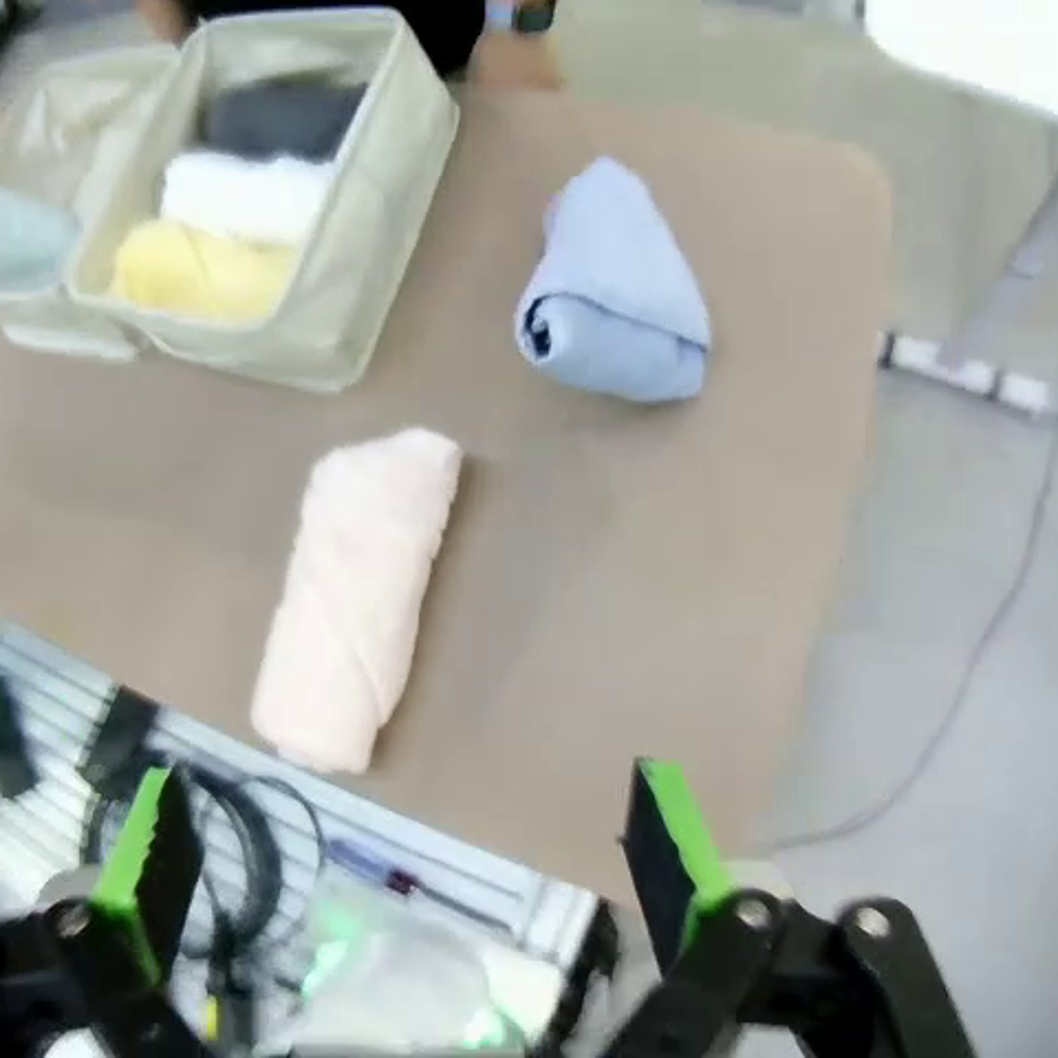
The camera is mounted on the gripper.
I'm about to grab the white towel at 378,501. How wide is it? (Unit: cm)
9.1 centimetres

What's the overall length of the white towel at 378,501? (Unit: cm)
Looks like 22.7 centimetres.

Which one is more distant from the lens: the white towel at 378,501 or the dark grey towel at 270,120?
It would be the dark grey towel.

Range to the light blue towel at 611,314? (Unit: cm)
Depth: 41.5 centimetres.

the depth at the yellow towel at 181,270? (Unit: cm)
59.6 centimetres from the camera.

